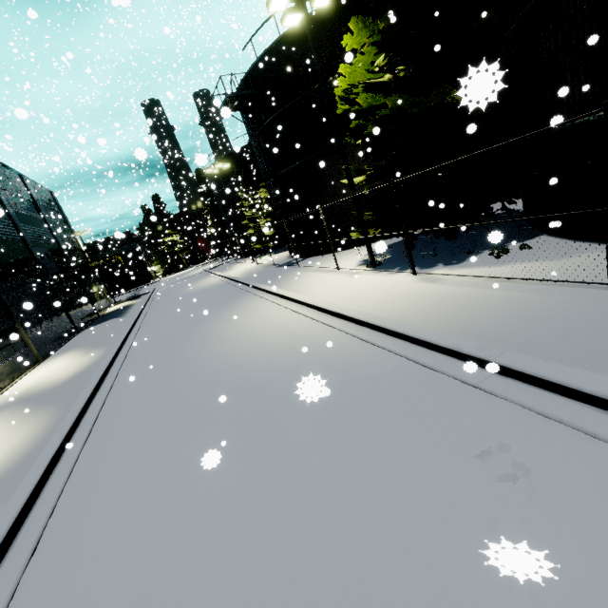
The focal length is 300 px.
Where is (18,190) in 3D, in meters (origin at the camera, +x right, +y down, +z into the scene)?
(-25.46, -10.12, 27.11)

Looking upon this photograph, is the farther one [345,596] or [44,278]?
[44,278]

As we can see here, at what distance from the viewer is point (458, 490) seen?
10.5 ft

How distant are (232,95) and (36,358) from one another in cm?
1972

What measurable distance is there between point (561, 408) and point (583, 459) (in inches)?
26.8

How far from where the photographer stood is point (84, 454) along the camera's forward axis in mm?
6527

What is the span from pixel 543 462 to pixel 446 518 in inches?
47.8

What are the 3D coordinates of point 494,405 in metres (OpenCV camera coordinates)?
(2.58, 1.37, 4.12)

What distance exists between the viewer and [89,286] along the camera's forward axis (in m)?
34.8

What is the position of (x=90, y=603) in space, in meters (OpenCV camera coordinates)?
(-2.37, 3.33, 3.38)

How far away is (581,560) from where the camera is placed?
2.39m

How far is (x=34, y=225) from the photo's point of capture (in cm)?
2708

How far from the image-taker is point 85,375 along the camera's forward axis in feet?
43.6

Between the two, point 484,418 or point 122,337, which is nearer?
point 484,418

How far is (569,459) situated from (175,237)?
238ft

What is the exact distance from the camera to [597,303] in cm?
530

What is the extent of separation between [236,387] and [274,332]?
115 inches

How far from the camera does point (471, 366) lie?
321 cm

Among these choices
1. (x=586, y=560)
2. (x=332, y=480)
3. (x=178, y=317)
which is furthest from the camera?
(x=178, y=317)

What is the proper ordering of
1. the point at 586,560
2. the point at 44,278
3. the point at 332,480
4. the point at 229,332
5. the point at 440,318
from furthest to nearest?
1. the point at 44,278
2. the point at 229,332
3. the point at 440,318
4. the point at 332,480
5. the point at 586,560

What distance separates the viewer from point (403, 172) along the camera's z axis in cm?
1012

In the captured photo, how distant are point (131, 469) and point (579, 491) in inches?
250

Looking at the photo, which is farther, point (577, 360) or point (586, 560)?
point (577, 360)
